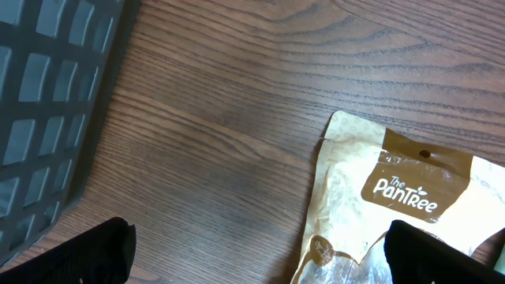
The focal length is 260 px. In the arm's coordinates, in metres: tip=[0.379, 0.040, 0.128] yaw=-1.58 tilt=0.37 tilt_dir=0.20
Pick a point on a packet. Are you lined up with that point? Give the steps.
Packet: at (390, 177)
Where the gripper would land: (264, 166)
Gap right in the image: about 0.100 m
Gap up in the image: about -0.002 m
Image right, in the arm's axes = (cos(yaw), sin(yaw)) = (cos(-1.58), sin(-1.58)) = (-0.009, -1.000)
Image up, in the arm's axes = (-sin(yaw), cos(yaw)) = (1.000, -0.009)
Move = gap right * image right + gap up * image up = 0.100 * (-0.009, -1.000) + (-0.002) * (1.000, -0.009) = (-0.003, -0.100) m
New position = tip + move = (0.379, 0.040) + (-0.003, -0.100) = (0.376, -0.060) m
Distance to move = sqrt((-0.003)^2 + (-0.100)^2) = 0.100 m
Lined up (within 0.02 m)? 0.100 >= 0.02, so no
